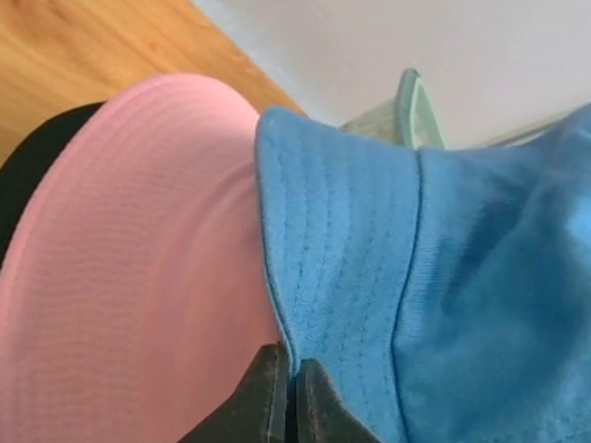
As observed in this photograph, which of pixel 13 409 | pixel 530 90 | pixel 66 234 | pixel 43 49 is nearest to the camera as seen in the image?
pixel 13 409

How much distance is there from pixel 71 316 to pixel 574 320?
15.6 centimetres

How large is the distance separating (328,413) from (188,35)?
0.564m

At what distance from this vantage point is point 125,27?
51.9cm

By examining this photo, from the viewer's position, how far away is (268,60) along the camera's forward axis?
0.754m

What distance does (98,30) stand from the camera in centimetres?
48.4

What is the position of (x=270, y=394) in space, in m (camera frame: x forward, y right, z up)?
(0.109, -0.005, -0.031)

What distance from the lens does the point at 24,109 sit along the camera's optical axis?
38.7 centimetres

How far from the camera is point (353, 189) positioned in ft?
0.584

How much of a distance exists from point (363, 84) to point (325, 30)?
11.7 cm

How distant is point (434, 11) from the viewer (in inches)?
28.98

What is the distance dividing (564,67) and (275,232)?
0.821 meters

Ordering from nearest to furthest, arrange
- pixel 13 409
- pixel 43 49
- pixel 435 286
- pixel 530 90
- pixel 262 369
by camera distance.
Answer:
pixel 262 369 → pixel 435 286 → pixel 13 409 → pixel 43 49 → pixel 530 90

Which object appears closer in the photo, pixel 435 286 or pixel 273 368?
pixel 273 368

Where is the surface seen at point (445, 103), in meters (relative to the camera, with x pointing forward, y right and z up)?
(0.897, 0.213, 0.166)

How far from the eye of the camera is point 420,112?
65.4 cm

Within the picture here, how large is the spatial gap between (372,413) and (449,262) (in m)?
0.050

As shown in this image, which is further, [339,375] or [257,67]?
[257,67]

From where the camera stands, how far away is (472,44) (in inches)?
31.29

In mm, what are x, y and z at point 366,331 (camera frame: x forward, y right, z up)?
(161, 19, -29)

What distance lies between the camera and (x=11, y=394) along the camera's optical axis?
194 mm

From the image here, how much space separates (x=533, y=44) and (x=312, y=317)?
2.499 feet

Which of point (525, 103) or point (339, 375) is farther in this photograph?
point (525, 103)
